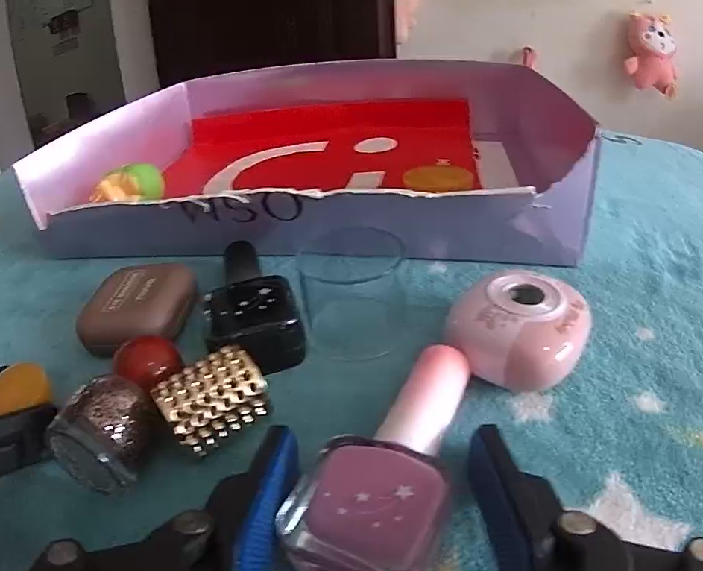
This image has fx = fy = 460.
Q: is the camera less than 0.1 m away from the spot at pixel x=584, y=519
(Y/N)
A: Y
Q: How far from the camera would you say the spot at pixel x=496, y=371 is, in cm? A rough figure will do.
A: 13 cm
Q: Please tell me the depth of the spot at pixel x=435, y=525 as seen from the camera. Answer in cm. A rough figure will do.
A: 9 cm
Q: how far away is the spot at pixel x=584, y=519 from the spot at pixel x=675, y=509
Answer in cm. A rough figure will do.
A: 5 cm
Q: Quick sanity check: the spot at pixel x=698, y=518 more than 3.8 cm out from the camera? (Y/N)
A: Y
